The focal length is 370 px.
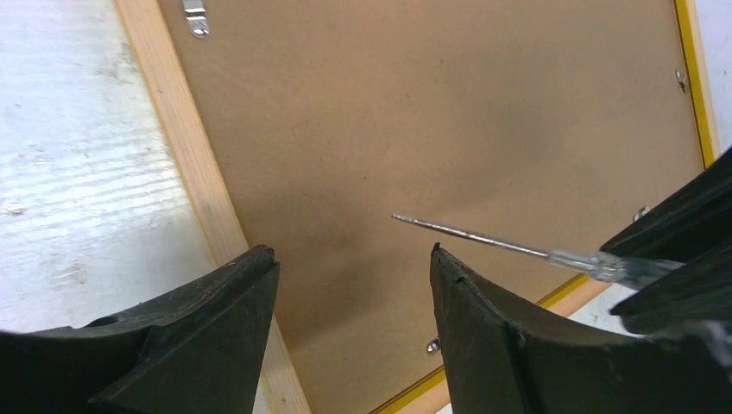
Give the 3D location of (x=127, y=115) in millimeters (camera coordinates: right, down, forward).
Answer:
(-101, -41, 158)

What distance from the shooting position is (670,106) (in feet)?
1.09

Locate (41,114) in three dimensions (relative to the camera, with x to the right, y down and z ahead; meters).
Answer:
(-0.127, -0.038, 0.145)

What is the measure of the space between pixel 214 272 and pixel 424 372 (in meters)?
0.15

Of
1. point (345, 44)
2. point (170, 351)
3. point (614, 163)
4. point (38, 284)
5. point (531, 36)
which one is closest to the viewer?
point (170, 351)

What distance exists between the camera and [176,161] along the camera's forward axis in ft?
0.51

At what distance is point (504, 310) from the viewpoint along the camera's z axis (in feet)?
0.27

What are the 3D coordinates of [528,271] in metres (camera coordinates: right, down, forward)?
(0.111, 0.040, 0.250)

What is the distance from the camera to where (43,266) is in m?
0.14

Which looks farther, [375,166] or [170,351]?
[375,166]

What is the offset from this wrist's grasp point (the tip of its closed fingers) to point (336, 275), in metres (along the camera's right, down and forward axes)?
(-0.009, 0.016, 0.041)

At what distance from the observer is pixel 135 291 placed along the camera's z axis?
15.9 centimetres

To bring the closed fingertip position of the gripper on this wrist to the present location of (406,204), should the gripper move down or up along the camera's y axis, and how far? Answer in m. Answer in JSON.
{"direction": "up", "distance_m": 0.021}

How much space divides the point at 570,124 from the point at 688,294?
195 mm

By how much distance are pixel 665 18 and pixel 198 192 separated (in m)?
0.41

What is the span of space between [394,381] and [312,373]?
0.160ft

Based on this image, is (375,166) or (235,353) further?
(375,166)

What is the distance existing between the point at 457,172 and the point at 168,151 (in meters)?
0.15

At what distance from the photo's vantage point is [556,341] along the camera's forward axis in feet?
0.17

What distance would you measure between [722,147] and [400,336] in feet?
1.33

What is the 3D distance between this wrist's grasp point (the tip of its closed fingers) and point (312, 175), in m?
0.05

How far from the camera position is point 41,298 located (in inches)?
5.71

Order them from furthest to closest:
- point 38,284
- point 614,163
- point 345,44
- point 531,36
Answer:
point 614,163 > point 531,36 > point 345,44 > point 38,284

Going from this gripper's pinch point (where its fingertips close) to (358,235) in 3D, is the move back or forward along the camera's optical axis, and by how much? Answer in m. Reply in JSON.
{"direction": "forward", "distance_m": 0.047}

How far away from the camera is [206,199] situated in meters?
0.16

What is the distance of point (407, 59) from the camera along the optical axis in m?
0.21

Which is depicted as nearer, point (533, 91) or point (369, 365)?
point (369, 365)
